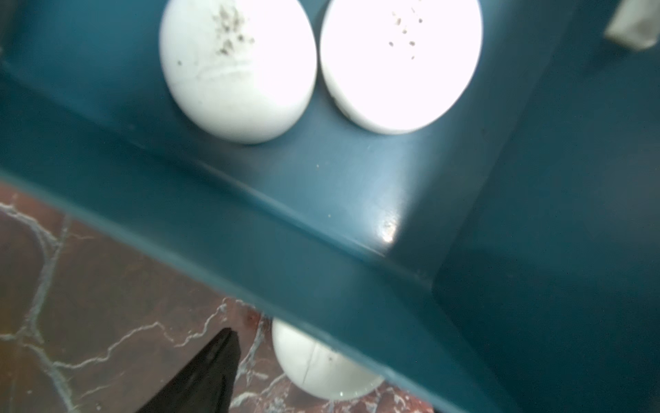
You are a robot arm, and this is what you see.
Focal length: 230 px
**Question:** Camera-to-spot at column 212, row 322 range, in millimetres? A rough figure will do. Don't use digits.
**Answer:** one hundred six millimetres

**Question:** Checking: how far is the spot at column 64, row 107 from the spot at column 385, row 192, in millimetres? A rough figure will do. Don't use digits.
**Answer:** one hundred twenty-six millimetres

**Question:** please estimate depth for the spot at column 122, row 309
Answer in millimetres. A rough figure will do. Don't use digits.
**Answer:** one hundred eight millimetres

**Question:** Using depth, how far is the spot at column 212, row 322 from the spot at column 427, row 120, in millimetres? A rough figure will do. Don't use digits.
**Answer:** one hundred nineteen millimetres

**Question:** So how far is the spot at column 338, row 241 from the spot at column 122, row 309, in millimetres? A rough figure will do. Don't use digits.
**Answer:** one hundred six millimetres

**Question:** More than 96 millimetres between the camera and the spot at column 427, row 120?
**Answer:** nope

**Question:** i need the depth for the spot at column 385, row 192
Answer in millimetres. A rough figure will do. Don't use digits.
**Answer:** ninety-four millimetres

